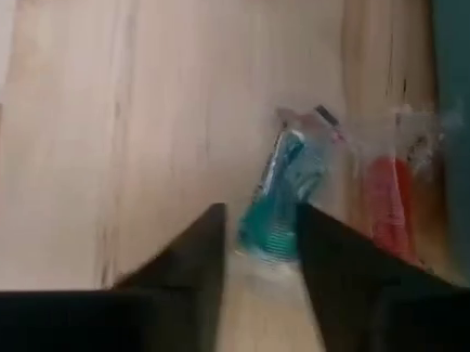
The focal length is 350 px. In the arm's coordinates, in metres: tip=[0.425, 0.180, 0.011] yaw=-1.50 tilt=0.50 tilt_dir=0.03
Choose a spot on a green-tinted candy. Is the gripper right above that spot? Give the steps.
Green-tinted candy: at (279, 196)
Going straight down, the gripper lands at: (262, 216)
Offset right in the picture ~ 0.005 m
Offset up in the picture ~ 0.007 m
Picture right, in the arm's axes = (cos(yaw), sin(yaw)) = (cos(-1.50), sin(-1.50)) = (0.071, -0.997)
Picture up, in the arm's axes = (-sin(yaw), cos(yaw)) = (0.997, 0.071)
Move = offset right * picture right + offset up * picture up = 0.005 * (0.071, -0.997) + 0.007 * (0.997, 0.071) = (0.007, -0.004) m
Target = tip + move = (0.425, 0.180) + (0.007, -0.004) = (0.432, 0.176) m
Length of the move = sqrt(0.007**2 + (-0.004)**2) = 0.008 m
Lined up (within 0.02 m)? 0.008 < 0.02, so yes
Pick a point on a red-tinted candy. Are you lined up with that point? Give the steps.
Red-tinted candy: at (383, 196)
Going straight down, the gripper lands at: (262, 216)
Offset right in the picture ~ 0.043 m
Offset up in the picture ~ 0.007 m
Picture right, in the arm's axes = (cos(yaw), sin(yaw)) = (cos(-1.50), sin(-1.50)) = (0.071, -0.997)
Picture up, in the arm's axes = (-sin(yaw), cos(yaw)) = (0.997, 0.071)
Move = offset right * picture right + offset up * picture up = 0.043 * (0.071, -0.997) + 0.007 * (0.997, 0.071) = (0.010, -0.042) m
Target = tip + move = (0.425, 0.180) + (0.010, -0.042) = (0.435, 0.138) m
Length of the move = sqrt(0.010**2 + (-0.042)**2) = 0.043 m
Lined up (within 0.02 m)? 0.043 >= 0.02, so no
